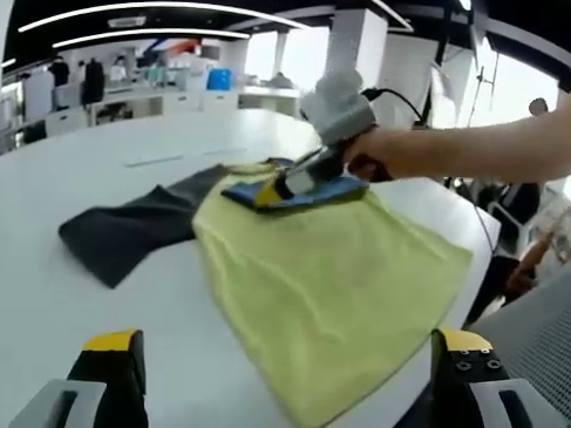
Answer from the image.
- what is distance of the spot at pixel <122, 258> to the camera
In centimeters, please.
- ~22.2 cm
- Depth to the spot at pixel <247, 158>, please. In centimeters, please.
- ~53.7 cm
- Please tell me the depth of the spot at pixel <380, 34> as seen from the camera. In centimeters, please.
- ~352.9 cm
